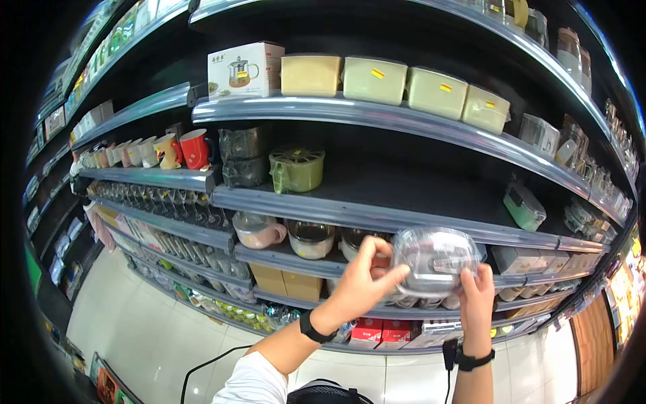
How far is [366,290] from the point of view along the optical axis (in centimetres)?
27.8

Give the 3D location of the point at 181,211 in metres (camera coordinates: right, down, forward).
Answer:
(-0.666, 0.004, 0.681)

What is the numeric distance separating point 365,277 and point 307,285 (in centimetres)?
52.7

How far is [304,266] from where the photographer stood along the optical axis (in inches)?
25.17

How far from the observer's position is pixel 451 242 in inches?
11.93

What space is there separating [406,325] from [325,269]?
83.1cm

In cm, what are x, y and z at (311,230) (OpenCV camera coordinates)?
(-9.1, 6.4, 65.4)

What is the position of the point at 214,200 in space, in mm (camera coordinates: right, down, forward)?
(-355, -27, 509)

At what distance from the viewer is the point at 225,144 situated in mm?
421

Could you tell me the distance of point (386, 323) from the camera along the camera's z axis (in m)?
1.109

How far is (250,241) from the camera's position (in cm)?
61.7

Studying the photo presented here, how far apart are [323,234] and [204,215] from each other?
0.492 m

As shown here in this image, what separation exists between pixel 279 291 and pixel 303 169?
58.3cm

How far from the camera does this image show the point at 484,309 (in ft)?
0.843

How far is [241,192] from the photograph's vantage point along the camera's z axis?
0.498 metres

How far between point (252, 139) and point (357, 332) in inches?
44.86

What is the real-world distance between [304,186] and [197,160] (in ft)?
1.108

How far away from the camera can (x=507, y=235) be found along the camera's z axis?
0.475 meters
